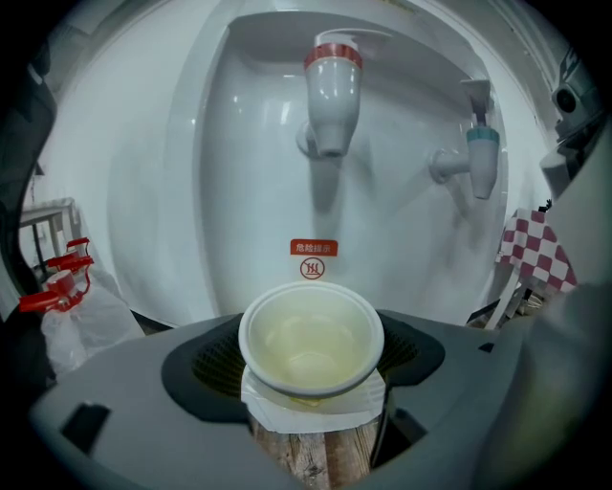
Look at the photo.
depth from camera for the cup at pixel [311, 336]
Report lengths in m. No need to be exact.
about 0.10m

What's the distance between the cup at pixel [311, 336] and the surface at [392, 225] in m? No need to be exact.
about 0.10m

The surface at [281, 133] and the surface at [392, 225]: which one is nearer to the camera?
the surface at [281, 133]

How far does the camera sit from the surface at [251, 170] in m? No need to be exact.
about 0.08m

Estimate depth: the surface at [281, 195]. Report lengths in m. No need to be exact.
about 0.09m

